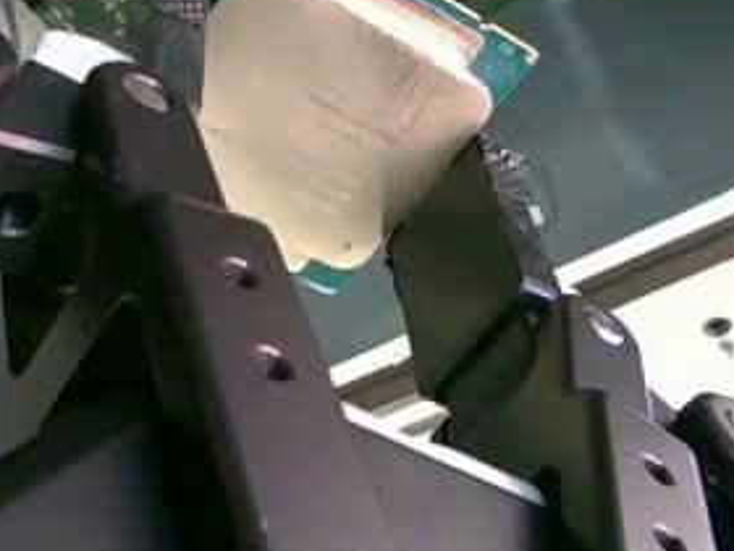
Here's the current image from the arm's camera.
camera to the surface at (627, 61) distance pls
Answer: 31.9 centimetres.
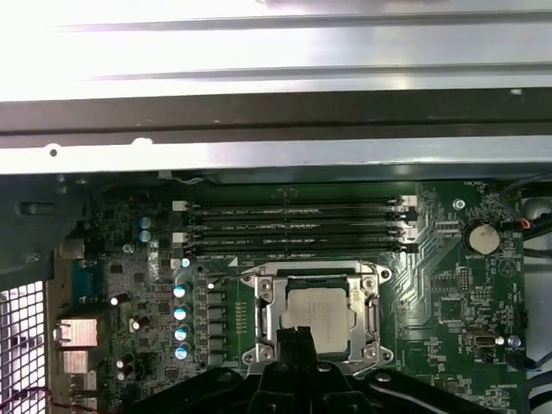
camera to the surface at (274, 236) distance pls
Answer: 23.3 centimetres.
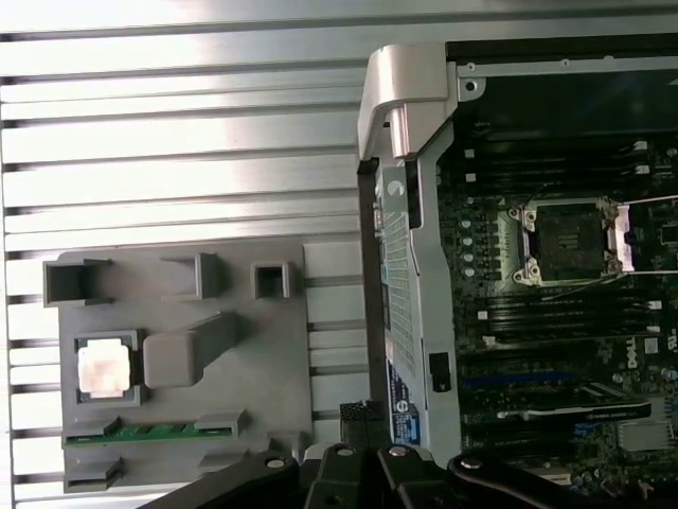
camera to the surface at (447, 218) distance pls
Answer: 36.2 centimetres.
